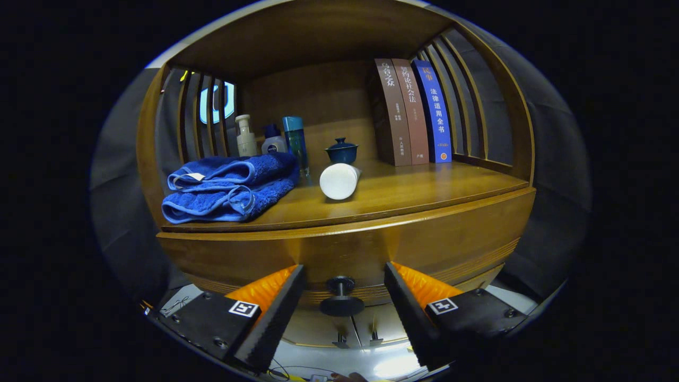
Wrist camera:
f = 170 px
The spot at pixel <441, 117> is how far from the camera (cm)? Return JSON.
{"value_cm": 26.0}
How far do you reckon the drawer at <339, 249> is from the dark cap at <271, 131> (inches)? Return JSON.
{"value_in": 13.4}
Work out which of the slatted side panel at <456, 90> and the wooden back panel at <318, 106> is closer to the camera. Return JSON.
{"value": "slatted side panel"}
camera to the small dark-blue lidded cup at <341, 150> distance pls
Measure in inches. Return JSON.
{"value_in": 13.2}
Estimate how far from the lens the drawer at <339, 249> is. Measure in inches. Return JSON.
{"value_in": 4.9}
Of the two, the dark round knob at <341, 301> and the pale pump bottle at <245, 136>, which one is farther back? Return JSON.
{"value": "pale pump bottle"}
